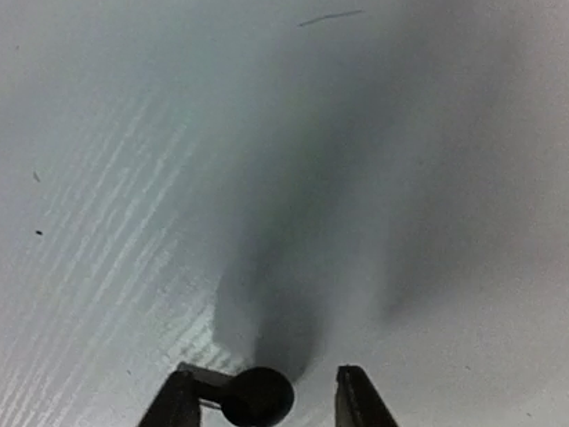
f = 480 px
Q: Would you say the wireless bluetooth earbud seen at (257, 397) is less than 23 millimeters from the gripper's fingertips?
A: Yep
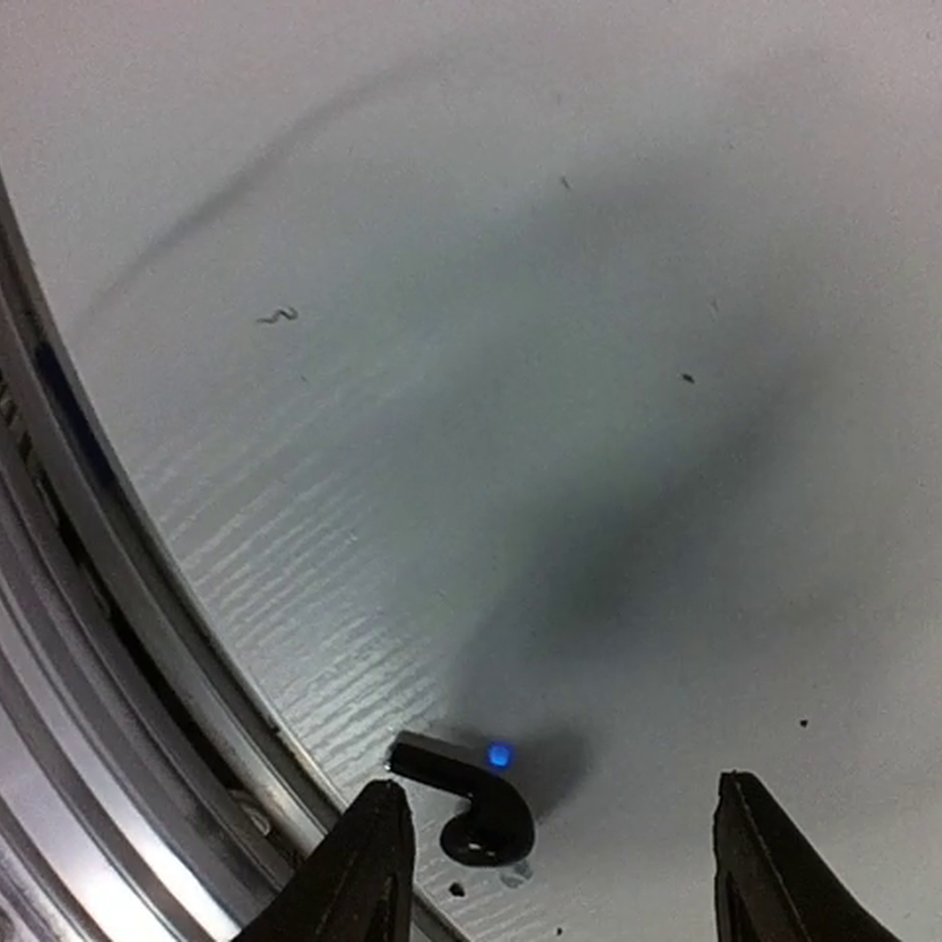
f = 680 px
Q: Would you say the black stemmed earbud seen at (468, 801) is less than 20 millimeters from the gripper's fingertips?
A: Nope
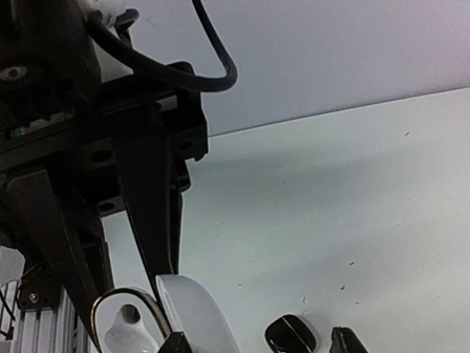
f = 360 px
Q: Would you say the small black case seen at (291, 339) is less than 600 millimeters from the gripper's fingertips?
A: Yep
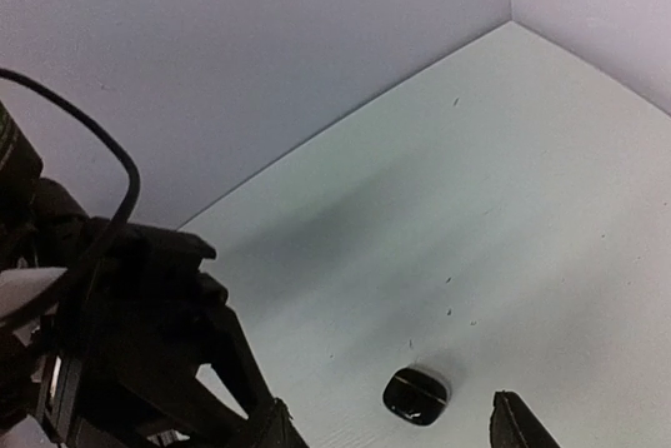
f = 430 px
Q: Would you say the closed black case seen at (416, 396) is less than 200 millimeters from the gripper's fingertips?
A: Nope
